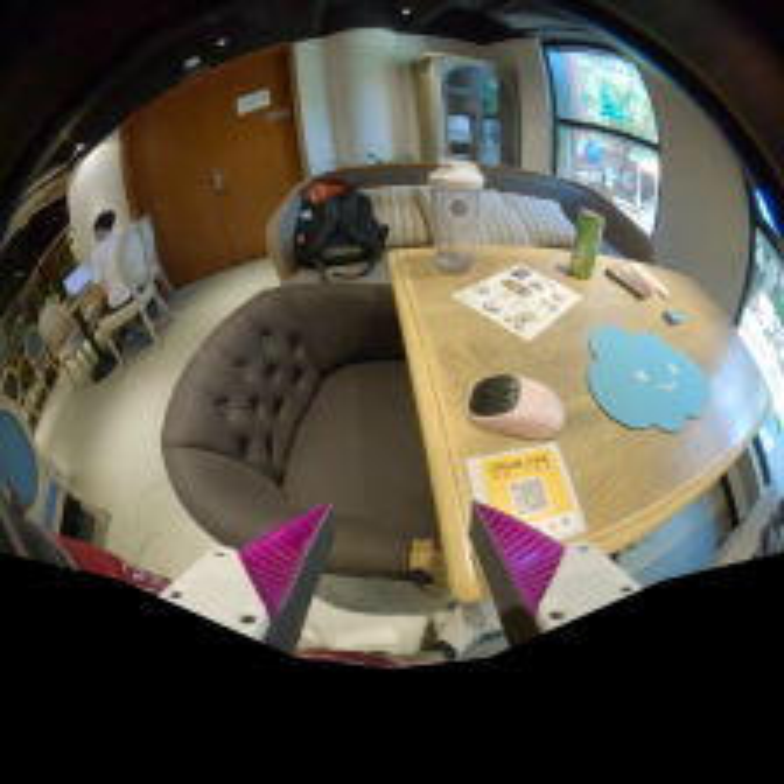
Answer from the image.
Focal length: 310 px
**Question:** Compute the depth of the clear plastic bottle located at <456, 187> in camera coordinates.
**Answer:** about 40.4 cm

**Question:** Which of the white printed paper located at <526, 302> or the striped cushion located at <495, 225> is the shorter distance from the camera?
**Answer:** the white printed paper

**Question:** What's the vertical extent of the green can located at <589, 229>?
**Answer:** about 13.6 cm

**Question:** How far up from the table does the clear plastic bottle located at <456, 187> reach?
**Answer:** about 20.1 cm

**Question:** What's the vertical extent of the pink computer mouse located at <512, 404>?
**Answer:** about 3.7 cm

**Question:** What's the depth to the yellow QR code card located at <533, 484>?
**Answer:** about 25.9 cm

